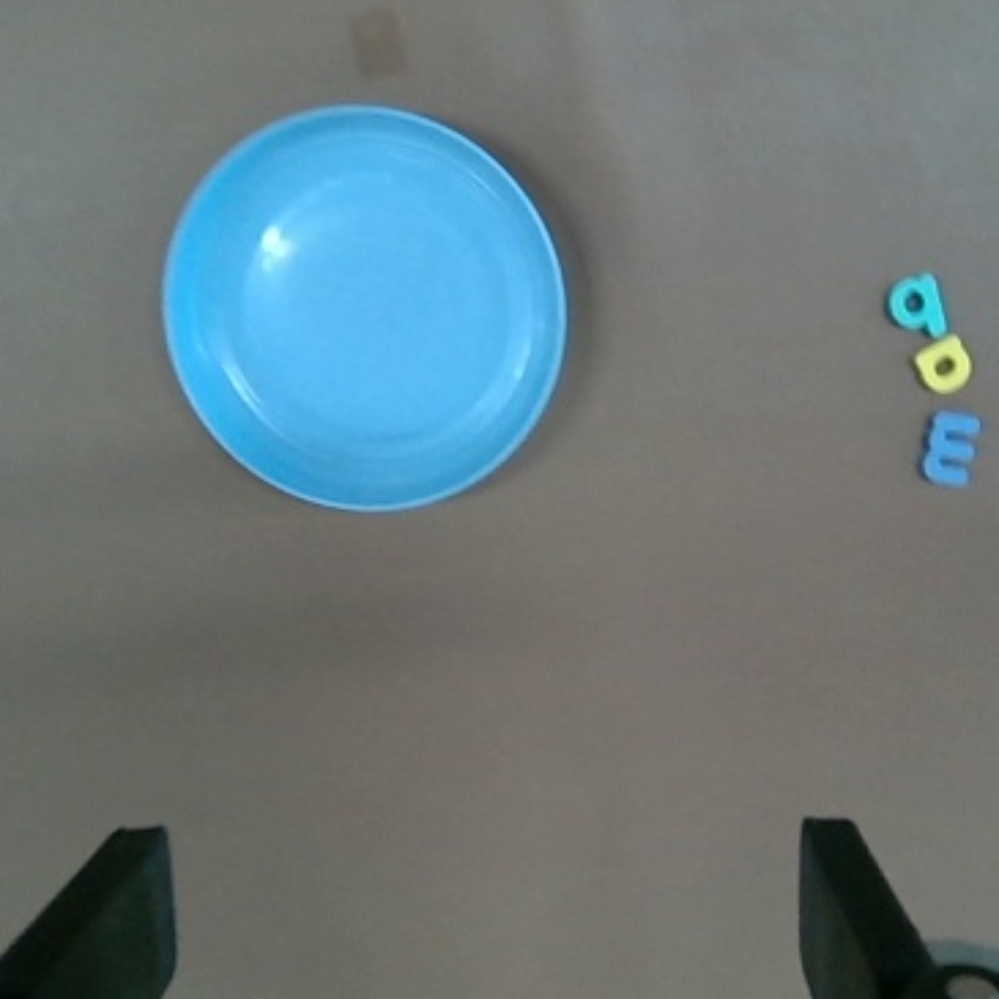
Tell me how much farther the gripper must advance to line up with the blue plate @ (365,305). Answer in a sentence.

I'd say 0.38 m.

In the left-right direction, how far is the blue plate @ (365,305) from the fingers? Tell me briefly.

Just about 0.09 m to the left.

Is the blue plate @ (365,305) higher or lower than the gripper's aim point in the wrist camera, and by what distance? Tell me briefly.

0.10 m up in the tool frame.

